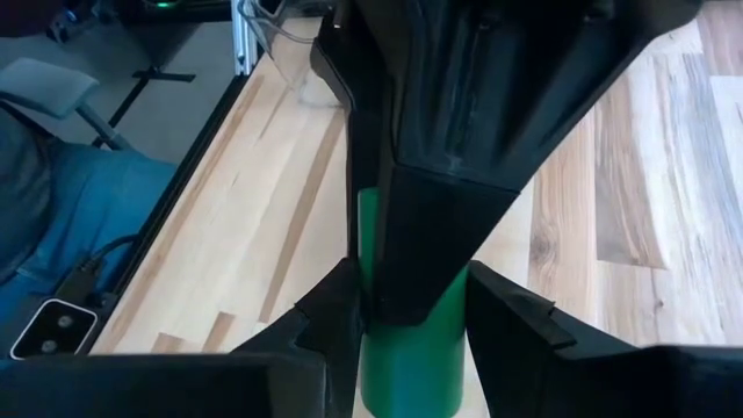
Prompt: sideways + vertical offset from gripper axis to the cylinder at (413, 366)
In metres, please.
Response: 0.002 meters left; 0.013 meters down.

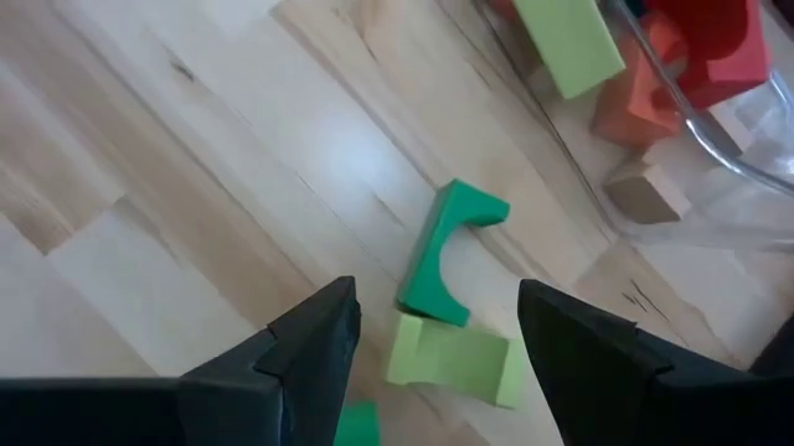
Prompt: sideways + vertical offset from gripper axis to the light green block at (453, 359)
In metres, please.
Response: 0.010 meters right; 0.060 meters down.

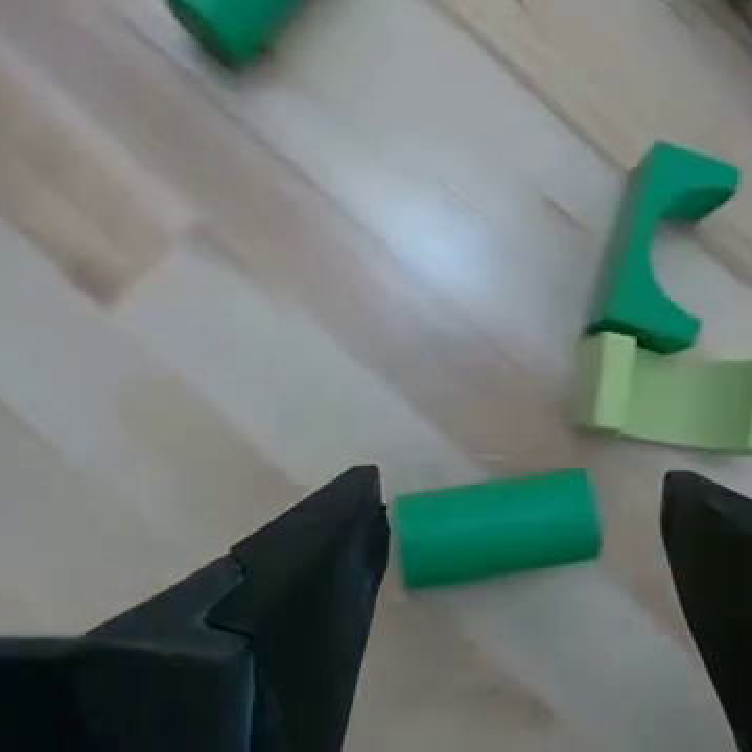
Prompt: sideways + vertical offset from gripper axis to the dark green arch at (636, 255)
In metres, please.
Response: 0.041 meters right; 0.018 meters up.

